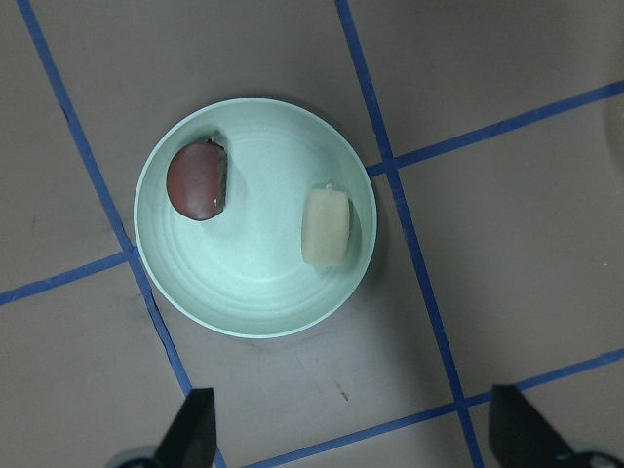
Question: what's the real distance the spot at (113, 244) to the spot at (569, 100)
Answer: 411 millimetres

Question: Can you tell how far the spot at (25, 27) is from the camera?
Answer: 363 millimetres

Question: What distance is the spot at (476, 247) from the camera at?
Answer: 403 millimetres

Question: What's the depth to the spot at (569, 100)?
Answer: 378 millimetres

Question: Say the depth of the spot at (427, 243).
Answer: 401 millimetres

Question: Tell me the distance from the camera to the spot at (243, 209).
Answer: 391 millimetres

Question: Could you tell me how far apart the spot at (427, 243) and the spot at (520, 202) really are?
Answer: 88 millimetres

